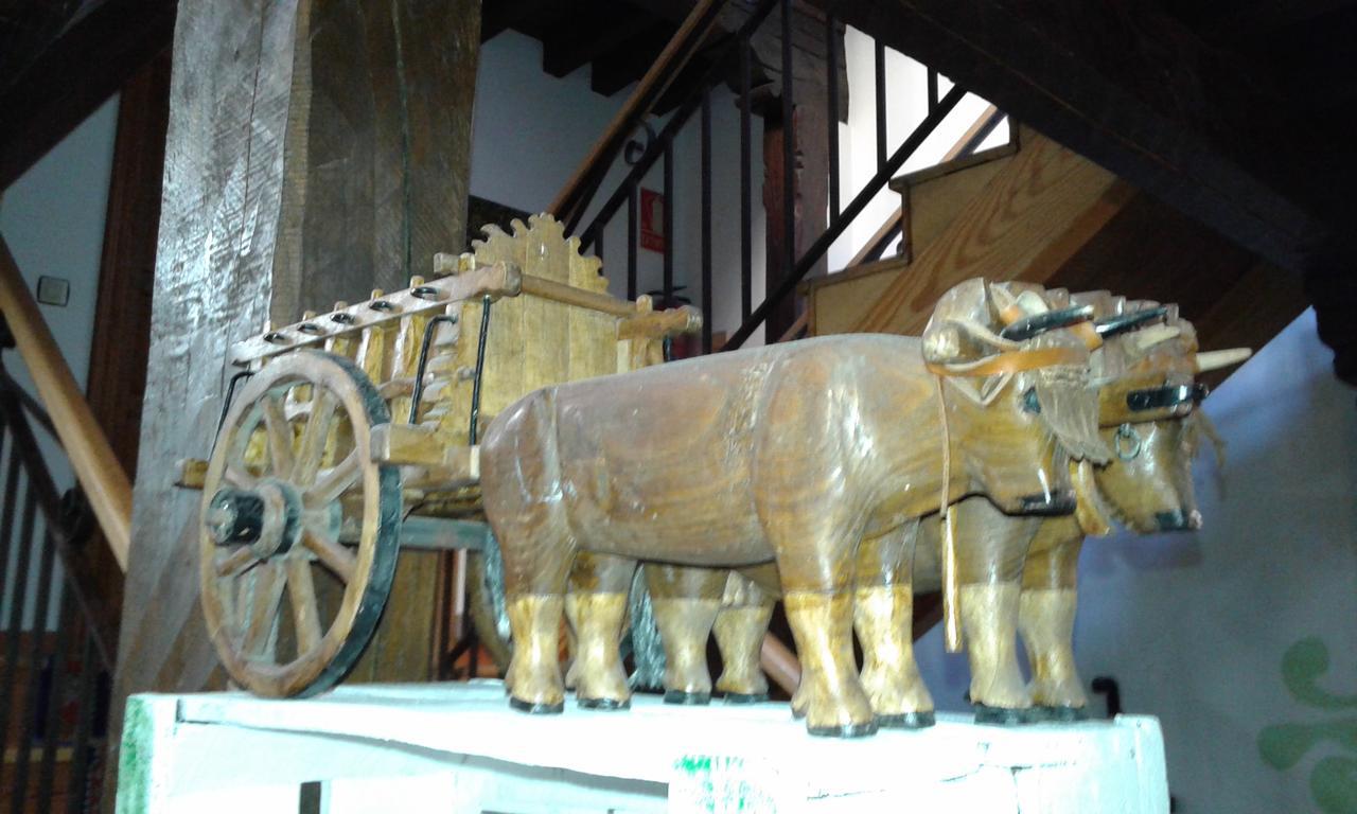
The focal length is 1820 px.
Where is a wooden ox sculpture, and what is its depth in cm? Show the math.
Location: (774, 482)
Edge pixels: (508, 568), (1084, 390)
Size in pixels = sqrt((1084 - 508)**2 + (568 - 390)**2) = 603 px
Real size ~ 36.0 cm
Depth = focal length * real size / size in pixels = 1820 * 36.0 / 603 = 108.7 cm
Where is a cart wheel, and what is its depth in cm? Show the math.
Location: (297, 527)
Edge pixels: (284, 695), (314, 350)
Size in pixels = sqrt((314 - 284)**2 + (695 - 350)**2) = 346 px
Real size ~ 23.8 cm
Depth = focal length * real size / size in pixels = 1820 * 23.8 / 346 = 125.2 cm
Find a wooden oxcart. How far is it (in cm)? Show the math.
Location: (384, 440)
Edge pixels: (209, 631), (576, 241)
Size in pixels = sqrt((576 - 209)**2 + (631 - 241)**2) = 536 px
Real size ~ 37.3 cm
Depth = focal length * real size / size in pixels = 1820 * 37.3 / 536 = 126.7 cm
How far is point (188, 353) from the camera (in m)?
1.511
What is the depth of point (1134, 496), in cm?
111.4
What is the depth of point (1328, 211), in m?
1.758
